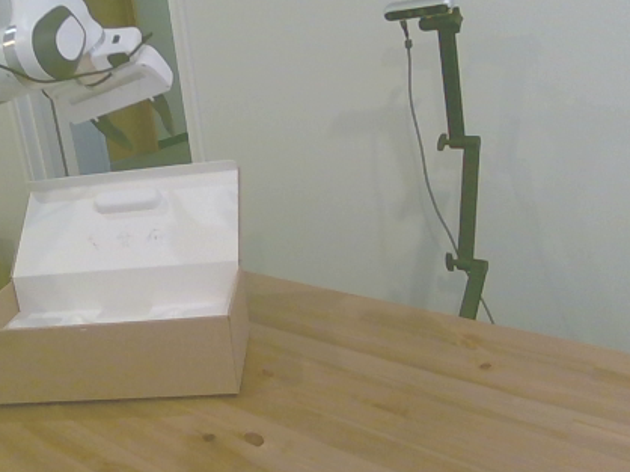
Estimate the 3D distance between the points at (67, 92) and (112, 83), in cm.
7.6
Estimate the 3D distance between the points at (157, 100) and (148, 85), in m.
0.038
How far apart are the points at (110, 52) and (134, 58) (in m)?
0.036
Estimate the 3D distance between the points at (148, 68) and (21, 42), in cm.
20.3
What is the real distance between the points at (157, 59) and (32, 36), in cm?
20.9
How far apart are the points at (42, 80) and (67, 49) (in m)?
0.053
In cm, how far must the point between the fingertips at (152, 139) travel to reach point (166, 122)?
5.7
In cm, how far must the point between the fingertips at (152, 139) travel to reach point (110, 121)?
8.1
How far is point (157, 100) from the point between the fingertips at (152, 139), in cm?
9.9
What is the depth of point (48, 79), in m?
0.786
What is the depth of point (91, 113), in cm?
97.9
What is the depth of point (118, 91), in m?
0.945
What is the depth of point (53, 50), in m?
0.768
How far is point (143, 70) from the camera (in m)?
0.914
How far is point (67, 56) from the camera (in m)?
0.786
